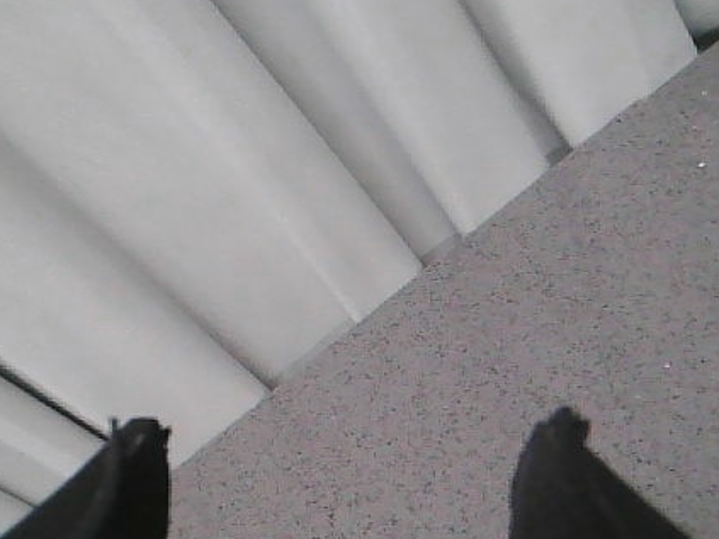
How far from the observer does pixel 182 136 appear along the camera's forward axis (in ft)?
1.762

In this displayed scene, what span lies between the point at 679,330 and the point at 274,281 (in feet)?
0.920

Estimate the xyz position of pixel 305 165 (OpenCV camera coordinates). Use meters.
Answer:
(-0.037, -0.071, 0.567)

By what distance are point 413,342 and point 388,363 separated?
0.025 meters

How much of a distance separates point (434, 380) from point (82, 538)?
1.742 ft

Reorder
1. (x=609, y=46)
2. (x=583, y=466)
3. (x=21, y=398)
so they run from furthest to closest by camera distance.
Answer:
(x=609, y=46), (x=21, y=398), (x=583, y=466)

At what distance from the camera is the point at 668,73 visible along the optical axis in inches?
26.69

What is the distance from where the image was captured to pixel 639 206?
617 millimetres

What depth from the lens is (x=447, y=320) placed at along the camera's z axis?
631mm

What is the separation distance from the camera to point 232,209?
57.4cm

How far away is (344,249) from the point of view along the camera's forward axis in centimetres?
62.1

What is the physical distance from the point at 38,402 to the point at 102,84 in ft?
0.739

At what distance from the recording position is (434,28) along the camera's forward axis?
56.6cm

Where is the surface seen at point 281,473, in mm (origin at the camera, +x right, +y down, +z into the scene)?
(-57, 148, 614)

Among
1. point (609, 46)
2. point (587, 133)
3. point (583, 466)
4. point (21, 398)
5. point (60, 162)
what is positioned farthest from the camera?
point (587, 133)

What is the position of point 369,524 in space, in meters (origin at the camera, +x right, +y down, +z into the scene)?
(0.007, 0.167, 0.557)

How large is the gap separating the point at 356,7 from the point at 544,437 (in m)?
0.443

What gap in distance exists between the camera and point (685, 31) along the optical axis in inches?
26.23

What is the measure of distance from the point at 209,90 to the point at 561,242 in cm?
28.7

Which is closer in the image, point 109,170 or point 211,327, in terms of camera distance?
point 109,170

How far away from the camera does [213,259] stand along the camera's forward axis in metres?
0.603

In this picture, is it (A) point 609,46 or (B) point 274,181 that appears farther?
(A) point 609,46

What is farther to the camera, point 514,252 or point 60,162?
point 514,252
